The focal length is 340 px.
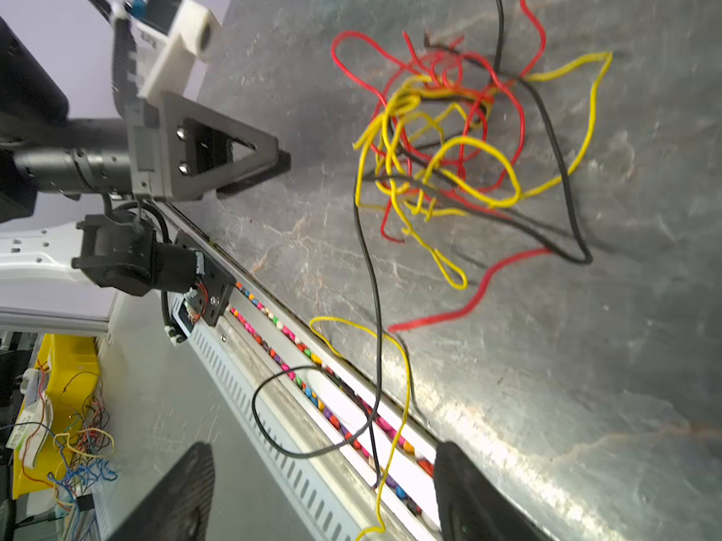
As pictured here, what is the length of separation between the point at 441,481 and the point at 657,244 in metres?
0.20

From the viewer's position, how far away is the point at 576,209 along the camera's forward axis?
227 millimetres

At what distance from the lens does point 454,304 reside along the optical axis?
10.25 inches

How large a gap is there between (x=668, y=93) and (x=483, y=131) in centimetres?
10.0

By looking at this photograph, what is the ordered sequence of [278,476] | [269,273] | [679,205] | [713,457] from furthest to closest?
[269,273] > [278,476] > [679,205] > [713,457]

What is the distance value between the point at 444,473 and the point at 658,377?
6.77 inches

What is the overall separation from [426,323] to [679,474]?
14.5cm

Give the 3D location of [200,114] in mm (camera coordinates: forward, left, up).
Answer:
(216, 108, 98)

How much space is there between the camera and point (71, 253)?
357 millimetres

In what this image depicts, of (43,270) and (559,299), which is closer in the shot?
(559,299)

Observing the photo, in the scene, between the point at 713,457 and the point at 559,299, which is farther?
the point at 559,299

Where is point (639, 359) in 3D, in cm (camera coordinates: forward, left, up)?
(19.9, -14.5, -4.4)

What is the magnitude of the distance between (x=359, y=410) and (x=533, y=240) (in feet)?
0.60

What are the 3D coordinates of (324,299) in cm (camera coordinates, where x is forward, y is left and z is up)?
(33.6, 3.7, -2.7)

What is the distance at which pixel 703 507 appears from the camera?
17.7 centimetres

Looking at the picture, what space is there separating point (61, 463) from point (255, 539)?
552mm

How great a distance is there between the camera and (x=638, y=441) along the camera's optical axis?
19.3cm

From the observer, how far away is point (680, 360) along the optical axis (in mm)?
190

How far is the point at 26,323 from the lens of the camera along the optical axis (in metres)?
0.59

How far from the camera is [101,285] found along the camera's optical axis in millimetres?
391

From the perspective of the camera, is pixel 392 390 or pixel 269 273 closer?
pixel 392 390

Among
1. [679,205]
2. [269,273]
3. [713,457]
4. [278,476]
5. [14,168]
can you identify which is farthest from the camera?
[269,273]

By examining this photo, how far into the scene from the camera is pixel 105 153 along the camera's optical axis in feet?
0.77
